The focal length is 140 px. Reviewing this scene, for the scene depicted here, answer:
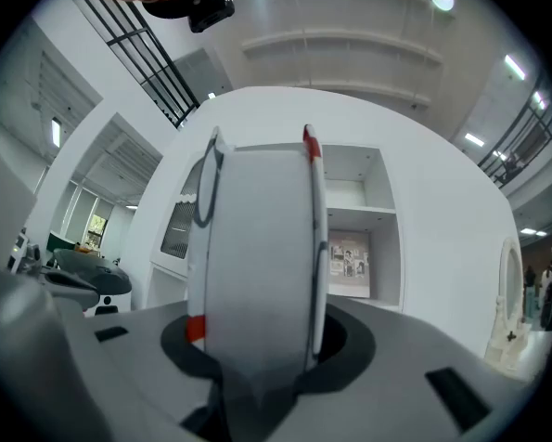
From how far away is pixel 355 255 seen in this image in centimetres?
52.7

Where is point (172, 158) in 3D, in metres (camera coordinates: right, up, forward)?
(-1.113, 0.684, 1.216)

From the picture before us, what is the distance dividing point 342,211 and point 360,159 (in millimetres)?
321

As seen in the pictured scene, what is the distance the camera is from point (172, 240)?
511 millimetres

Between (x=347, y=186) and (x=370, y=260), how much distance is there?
1.312 feet

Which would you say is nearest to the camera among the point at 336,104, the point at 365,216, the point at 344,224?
the point at 365,216

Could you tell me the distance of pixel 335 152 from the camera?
0.562 metres

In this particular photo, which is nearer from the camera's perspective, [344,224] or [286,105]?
[344,224]

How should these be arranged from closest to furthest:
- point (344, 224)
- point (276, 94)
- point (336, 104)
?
1. point (344, 224)
2. point (336, 104)
3. point (276, 94)

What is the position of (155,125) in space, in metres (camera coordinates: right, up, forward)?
(-1.355, 1.097, 1.087)

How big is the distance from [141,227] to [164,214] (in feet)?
2.470

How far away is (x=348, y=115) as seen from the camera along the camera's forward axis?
934mm

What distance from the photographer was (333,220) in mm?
522

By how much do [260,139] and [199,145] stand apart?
651mm

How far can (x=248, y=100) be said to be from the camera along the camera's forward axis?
4.403 ft

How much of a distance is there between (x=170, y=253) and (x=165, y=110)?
2.119 m

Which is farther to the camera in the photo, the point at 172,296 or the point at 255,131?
the point at 255,131

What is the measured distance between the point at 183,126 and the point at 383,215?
2.429 m

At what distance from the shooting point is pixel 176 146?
130.0 centimetres

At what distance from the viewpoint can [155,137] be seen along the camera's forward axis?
1.141 m

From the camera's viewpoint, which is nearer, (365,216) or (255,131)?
(365,216)

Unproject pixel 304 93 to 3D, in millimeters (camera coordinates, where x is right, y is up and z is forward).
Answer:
(330, 1379, 1201)

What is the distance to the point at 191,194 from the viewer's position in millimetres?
573
